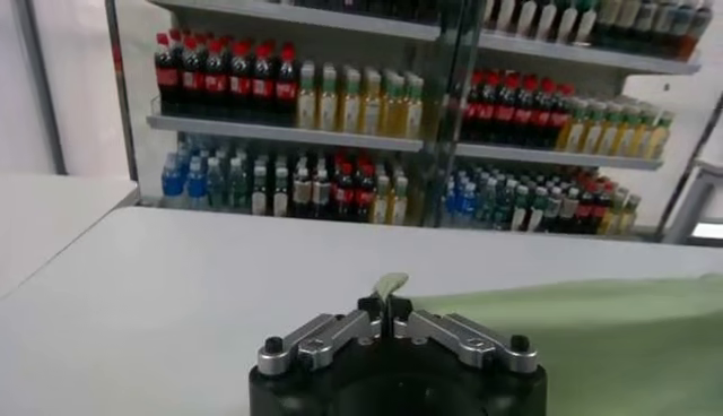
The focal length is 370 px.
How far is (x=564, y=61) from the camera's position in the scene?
61.31 inches

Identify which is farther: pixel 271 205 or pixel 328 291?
pixel 271 205

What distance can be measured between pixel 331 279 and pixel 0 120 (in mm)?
2060

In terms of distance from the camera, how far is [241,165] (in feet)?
4.183

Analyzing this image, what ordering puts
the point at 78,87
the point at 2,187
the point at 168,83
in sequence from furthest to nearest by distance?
the point at 78,87, the point at 168,83, the point at 2,187

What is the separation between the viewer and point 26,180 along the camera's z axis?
48.7 cm

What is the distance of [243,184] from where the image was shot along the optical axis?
1.291m

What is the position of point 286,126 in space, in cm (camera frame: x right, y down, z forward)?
(-24.8, -28.8, 122.3)

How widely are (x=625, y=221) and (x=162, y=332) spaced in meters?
1.751

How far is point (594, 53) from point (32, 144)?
7.773 ft

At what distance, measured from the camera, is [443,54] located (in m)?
1.167

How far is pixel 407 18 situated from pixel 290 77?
1.369ft

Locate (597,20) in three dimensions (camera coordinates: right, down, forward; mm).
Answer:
(794, -651, 1245)

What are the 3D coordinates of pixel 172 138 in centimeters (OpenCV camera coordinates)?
(-76.8, -30.6, 150.2)

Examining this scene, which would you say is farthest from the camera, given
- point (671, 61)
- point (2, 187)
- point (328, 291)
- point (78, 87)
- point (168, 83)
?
point (78, 87)

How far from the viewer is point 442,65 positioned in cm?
117.6

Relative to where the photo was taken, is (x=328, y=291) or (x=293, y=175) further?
(x=293, y=175)

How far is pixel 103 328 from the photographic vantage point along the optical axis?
0.292 m

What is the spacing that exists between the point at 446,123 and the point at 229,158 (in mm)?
747

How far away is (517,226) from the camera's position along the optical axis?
146.8cm

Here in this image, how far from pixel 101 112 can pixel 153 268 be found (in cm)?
184.0

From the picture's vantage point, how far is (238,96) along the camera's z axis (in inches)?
46.27
